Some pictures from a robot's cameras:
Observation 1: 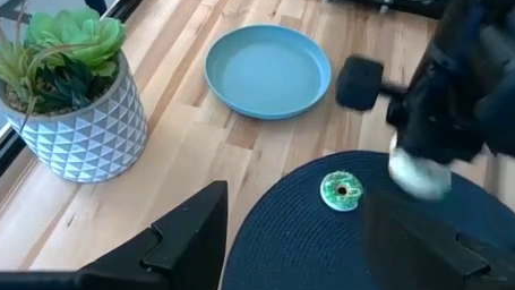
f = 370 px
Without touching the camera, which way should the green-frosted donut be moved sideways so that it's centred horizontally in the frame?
left
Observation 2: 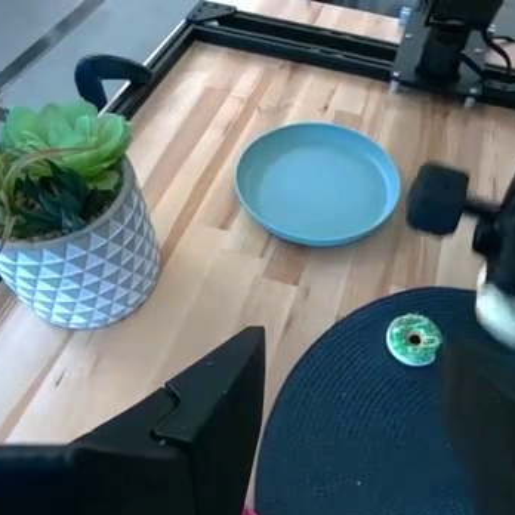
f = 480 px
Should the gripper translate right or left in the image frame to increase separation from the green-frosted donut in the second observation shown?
left
